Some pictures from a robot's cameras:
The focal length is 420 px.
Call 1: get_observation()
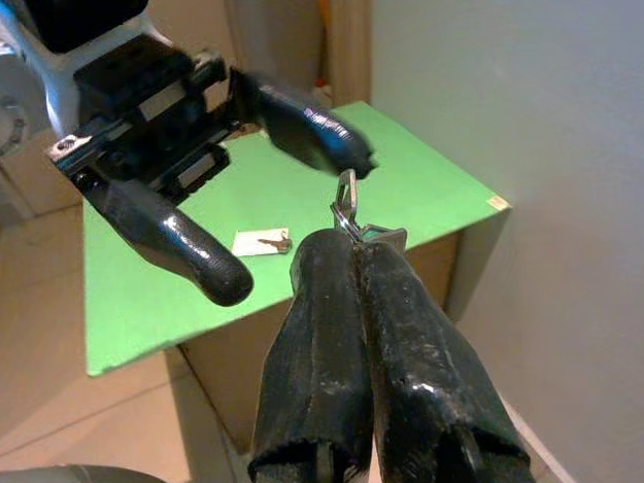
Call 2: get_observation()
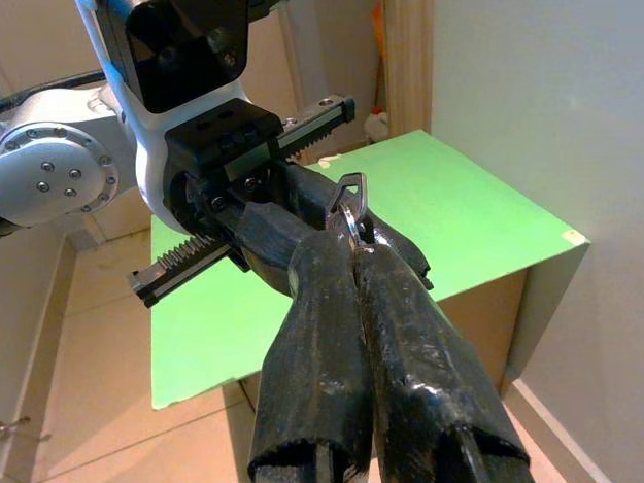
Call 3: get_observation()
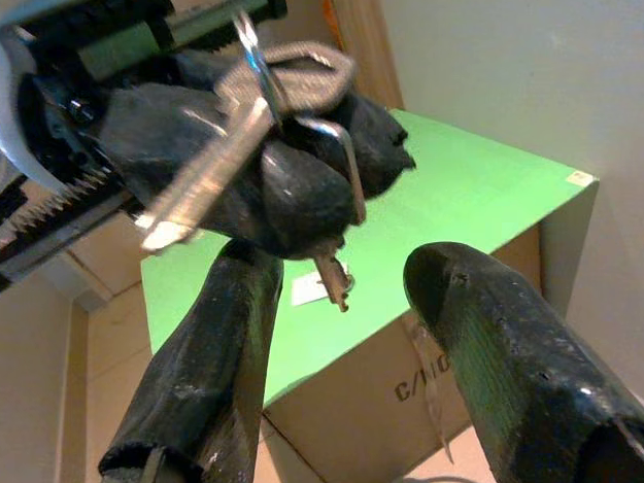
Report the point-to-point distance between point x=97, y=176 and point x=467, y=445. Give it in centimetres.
91.9
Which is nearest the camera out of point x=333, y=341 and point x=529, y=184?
point x=333, y=341
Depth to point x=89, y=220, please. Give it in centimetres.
11.8
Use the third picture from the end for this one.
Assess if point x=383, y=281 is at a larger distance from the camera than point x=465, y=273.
no
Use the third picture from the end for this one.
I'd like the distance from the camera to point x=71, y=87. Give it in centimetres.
15.3
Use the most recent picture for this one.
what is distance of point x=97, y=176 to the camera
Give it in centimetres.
11.4
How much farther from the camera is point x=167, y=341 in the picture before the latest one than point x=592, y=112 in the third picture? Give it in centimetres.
8.8
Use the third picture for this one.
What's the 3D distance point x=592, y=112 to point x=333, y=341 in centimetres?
40.7
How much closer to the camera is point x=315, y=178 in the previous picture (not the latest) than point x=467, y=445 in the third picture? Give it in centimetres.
69.0
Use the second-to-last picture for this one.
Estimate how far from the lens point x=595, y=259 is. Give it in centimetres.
59.7
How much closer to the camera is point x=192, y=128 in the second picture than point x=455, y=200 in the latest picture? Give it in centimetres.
44.9
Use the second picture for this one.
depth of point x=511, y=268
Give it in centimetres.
57.0
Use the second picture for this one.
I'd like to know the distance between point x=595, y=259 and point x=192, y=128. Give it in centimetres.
62.6
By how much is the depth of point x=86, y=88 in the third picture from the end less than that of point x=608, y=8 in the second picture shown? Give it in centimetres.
31.2
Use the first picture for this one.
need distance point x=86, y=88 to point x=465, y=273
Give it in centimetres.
74.9
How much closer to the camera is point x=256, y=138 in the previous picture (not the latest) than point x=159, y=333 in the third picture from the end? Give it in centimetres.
36.9
